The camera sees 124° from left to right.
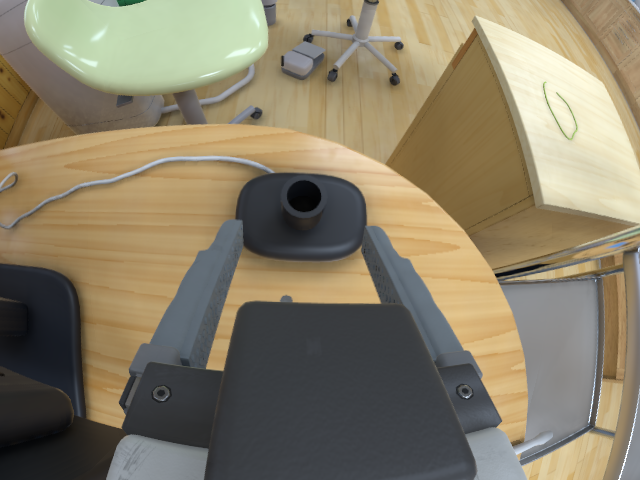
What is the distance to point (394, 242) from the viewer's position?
263 millimetres

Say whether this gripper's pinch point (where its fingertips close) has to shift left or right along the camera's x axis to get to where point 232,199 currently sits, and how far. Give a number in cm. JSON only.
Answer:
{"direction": "left", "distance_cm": 6.9}

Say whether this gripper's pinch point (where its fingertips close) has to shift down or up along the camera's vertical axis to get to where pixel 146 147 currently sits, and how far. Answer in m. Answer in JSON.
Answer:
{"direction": "up", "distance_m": 0.094}

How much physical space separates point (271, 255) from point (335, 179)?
82 mm

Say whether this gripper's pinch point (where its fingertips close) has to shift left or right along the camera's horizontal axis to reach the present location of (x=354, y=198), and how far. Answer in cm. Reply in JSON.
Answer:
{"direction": "right", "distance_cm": 3.8}

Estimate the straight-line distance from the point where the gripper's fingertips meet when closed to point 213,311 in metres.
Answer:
0.08

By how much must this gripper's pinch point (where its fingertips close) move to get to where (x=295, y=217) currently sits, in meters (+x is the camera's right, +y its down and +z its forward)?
(-0.007, -0.013, 0.031)

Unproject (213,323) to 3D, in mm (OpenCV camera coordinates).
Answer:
(-39, 31, 101)

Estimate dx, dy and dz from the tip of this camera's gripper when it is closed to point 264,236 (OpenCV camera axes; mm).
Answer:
(-33, 0, 55)

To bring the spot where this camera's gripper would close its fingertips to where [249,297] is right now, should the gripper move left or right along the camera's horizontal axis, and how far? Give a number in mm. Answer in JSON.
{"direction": "left", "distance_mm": 49}

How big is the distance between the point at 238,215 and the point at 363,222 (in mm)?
100

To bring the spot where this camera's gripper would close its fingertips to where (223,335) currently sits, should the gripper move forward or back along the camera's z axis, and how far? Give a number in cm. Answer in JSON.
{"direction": "forward", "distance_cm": 6.1}

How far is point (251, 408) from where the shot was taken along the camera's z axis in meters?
0.03

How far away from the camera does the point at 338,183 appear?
0.788 feet

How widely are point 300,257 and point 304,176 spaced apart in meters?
0.06

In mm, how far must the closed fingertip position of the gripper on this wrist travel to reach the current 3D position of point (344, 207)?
77

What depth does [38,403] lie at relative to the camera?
8.4 centimetres

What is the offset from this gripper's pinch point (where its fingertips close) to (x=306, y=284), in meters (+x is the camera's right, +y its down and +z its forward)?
(-0.002, 0.040, 0.078)

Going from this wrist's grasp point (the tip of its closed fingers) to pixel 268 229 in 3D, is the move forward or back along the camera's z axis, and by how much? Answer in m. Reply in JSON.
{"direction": "forward", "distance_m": 0.057}

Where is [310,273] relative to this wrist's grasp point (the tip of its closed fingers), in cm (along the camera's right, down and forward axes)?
(0.1, 3.1, 8.0)
